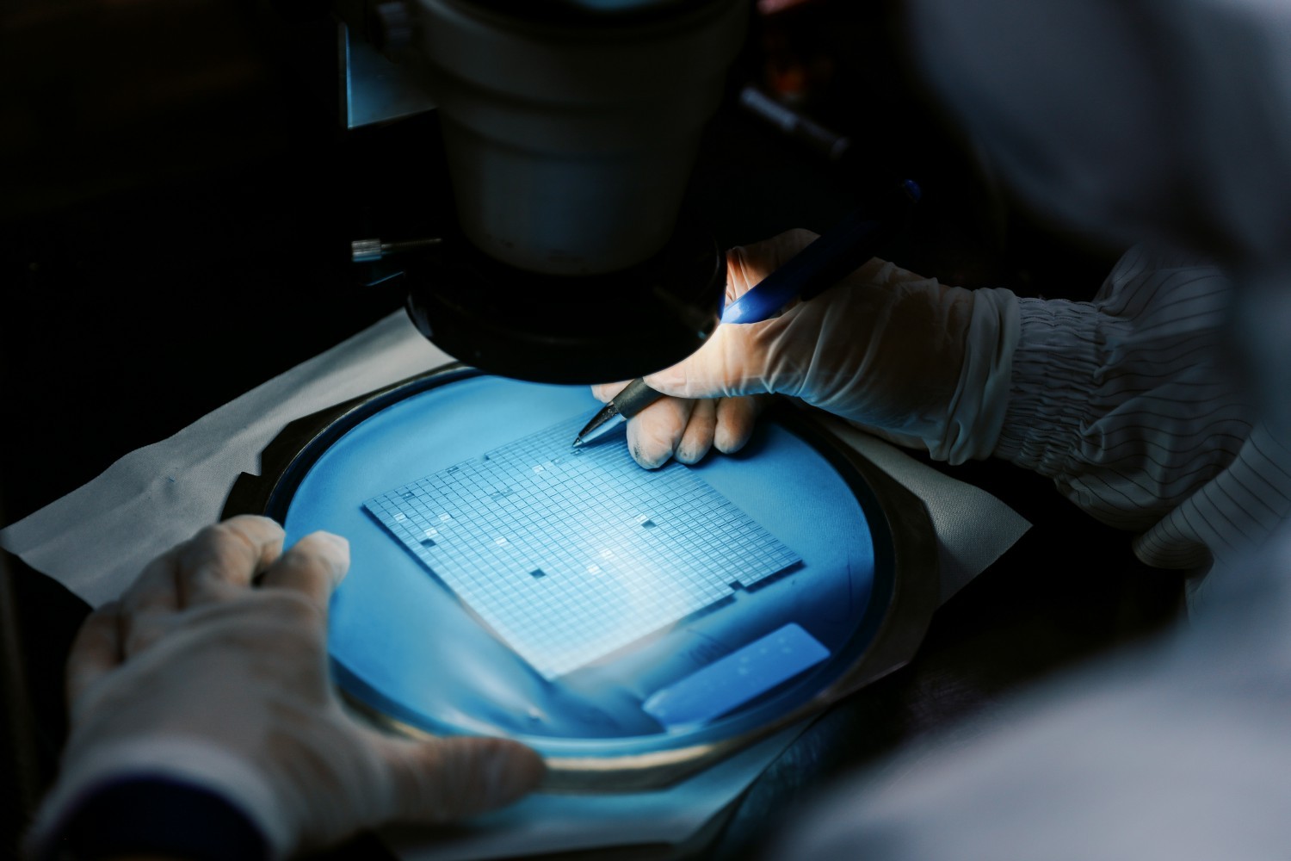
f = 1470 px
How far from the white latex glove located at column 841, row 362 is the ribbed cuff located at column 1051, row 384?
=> 81 millimetres.
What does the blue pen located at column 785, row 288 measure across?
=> 11 millimetres.
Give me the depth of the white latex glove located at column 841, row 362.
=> 523 millimetres.
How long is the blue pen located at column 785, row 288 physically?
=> 142 millimetres.
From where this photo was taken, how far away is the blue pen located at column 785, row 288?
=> 486 millimetres.
